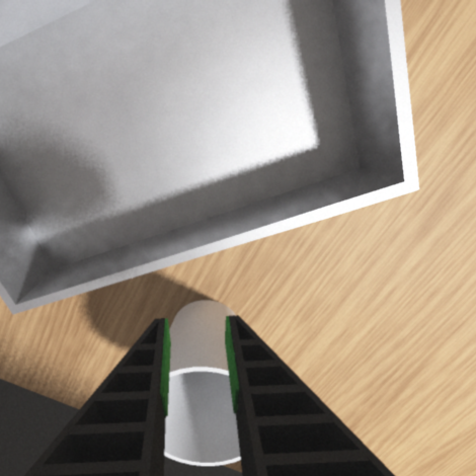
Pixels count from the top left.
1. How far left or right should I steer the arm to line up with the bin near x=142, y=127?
For the fingers to line up with the bin, the hand should shift 0.034 m left.
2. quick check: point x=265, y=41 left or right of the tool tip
Horizontally, point x=265, y=41 is offset from the gripper to the right.
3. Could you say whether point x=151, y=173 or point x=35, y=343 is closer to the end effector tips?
The jaws are nearer to one of point x=151, y=173 and point x=35, y=343, namely point x=151, y=173.
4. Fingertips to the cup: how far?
The Euclidean distance from the gripper fingertips to the cup is 0.153 m.
